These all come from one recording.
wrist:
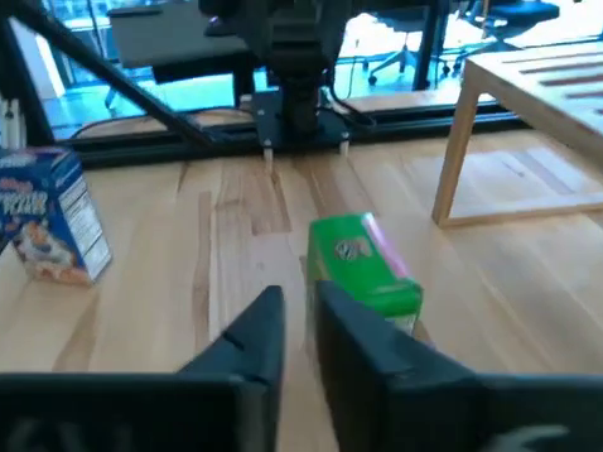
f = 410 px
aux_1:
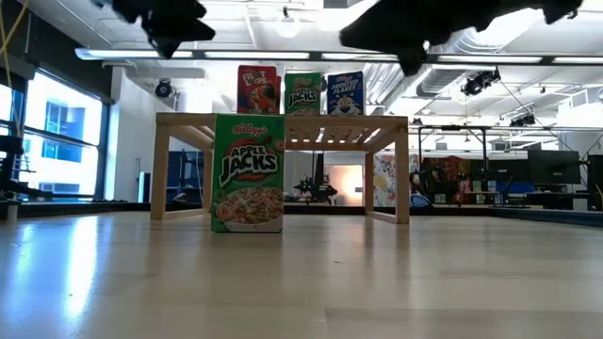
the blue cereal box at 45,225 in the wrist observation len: 0.129m
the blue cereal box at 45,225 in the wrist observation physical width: 0.084m
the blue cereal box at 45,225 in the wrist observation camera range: 0.354m
